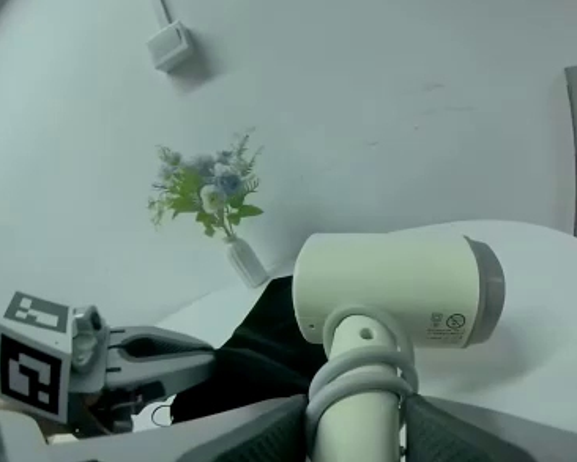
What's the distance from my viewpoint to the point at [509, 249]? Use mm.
Approx. 246 mm

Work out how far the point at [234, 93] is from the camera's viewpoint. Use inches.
Approx. 21.5 in

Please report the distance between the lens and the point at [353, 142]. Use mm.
Approx. 546 mm

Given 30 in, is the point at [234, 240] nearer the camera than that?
Yep

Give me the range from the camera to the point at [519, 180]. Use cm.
Approx. 49.8 cm

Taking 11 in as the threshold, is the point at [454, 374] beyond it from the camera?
Nope

